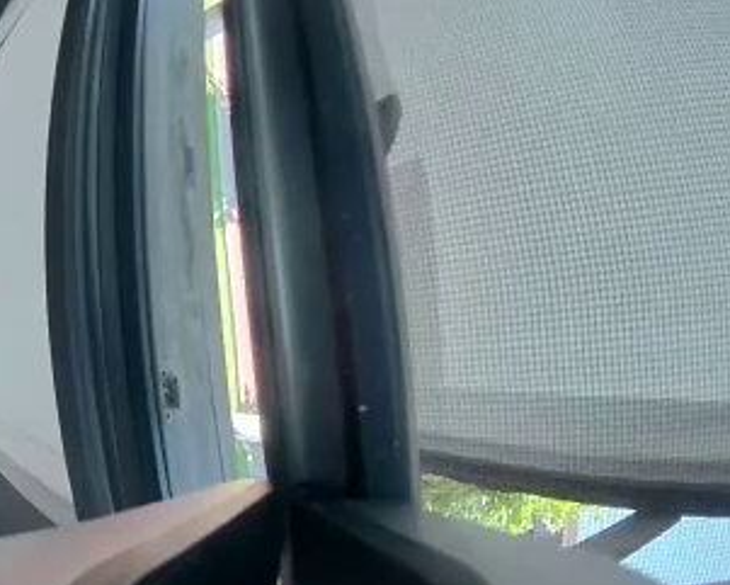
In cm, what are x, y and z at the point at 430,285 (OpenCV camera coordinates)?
(7.3, -0.8, 41.3)

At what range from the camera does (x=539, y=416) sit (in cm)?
33.4

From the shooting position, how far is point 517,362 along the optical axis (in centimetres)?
35.2

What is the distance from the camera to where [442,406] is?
1.319ft

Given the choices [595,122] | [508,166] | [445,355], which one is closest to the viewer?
[595,122]

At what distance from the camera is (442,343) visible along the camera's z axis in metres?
0.405

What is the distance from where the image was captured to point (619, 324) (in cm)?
29.6

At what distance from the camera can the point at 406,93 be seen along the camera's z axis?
1.370 ft

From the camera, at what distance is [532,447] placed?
12.91 inches

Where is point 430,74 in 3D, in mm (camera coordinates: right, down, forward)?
(83, -250, 396)

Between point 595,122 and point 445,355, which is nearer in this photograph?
point 595,122

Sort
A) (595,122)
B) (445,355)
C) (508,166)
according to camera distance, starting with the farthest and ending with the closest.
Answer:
(445,355)
(508,166)
(595,122)

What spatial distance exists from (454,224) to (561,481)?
0.265 metres

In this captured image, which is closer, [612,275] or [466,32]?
[612,275]

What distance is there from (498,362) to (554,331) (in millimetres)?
63

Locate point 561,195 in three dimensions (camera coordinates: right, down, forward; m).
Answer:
(0.181, -0.087, 0.323)

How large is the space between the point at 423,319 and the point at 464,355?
0.062 metres

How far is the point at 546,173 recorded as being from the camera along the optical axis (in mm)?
330

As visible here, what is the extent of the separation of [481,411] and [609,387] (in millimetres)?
126

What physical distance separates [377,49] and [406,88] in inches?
3.18

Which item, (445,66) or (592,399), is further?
(445,66)

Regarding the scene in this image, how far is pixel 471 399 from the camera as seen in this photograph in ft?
1.251

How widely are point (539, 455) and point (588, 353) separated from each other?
101mm
